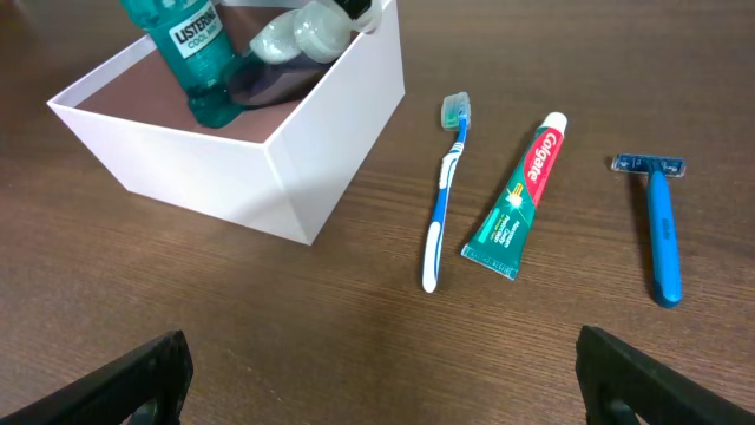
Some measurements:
Turned a quarter turn counterclockwise, would the teal bottle located at (182, 24) sit above the toothbrush located at (457, 106) in the picture?
No
Scanning the photo bottom row first and moving up, which gets encountered later, the toothbrush located at (457, 106) or the teal bottle located at (182, 24)?
The teal bottle
If I poke the teal bottle located at (182, 24) on its right side, will it slide toward the centre of the photo?
No
